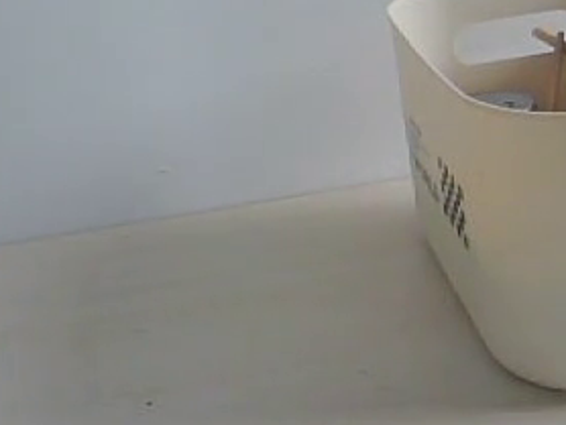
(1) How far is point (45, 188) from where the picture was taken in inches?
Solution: About 27.7 inches.
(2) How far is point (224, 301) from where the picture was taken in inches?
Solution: About 23.4 inches.
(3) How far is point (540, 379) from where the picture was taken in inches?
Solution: About 18.2 inches.
